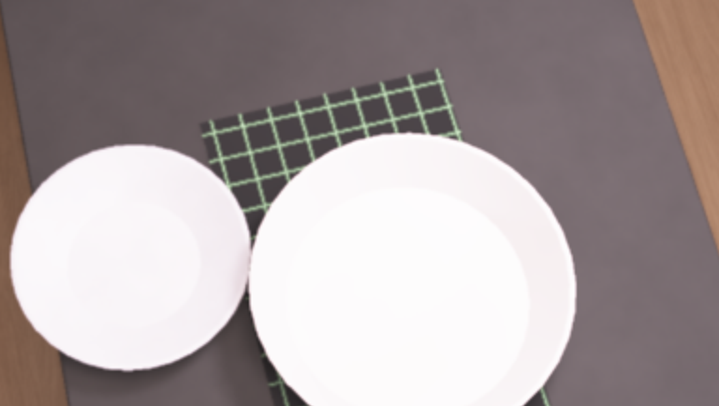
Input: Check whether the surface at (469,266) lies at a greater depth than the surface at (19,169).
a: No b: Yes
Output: a
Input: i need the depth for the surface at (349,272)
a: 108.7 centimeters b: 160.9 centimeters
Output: a
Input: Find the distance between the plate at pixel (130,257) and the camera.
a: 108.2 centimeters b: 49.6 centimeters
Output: a
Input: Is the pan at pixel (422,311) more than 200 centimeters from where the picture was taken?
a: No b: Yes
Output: a
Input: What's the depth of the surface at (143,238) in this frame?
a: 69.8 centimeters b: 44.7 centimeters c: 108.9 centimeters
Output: c
